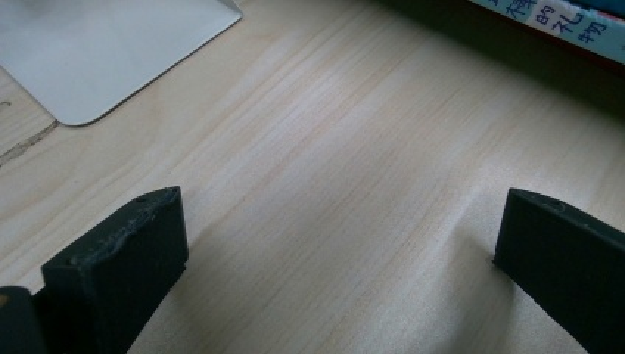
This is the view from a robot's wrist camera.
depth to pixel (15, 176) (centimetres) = 10.9
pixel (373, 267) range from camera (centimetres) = 9.5
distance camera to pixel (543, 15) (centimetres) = 10.5
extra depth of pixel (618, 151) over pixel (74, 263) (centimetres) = 6.2
